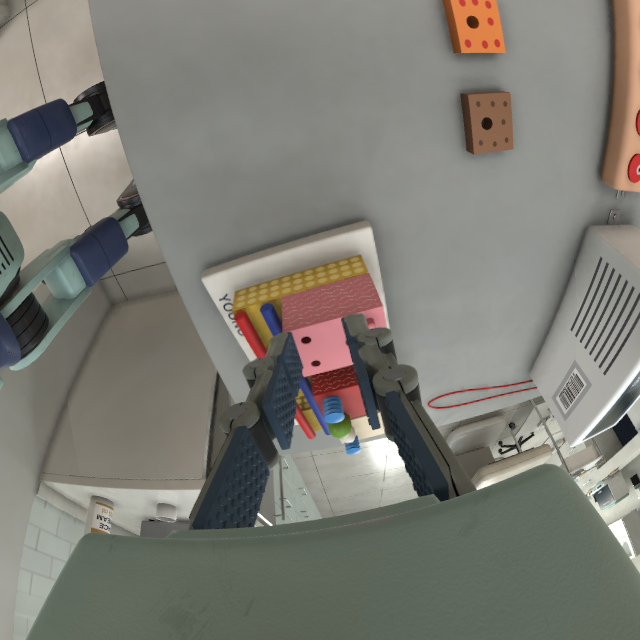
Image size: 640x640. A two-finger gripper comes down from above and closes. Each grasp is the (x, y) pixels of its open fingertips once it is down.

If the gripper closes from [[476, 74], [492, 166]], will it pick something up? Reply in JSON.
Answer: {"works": true}

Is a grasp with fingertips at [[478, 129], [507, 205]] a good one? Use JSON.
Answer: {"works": false, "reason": "finger_hits_object"}

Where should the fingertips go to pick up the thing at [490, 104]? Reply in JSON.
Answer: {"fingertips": [[453, 125], [515, 119]]}

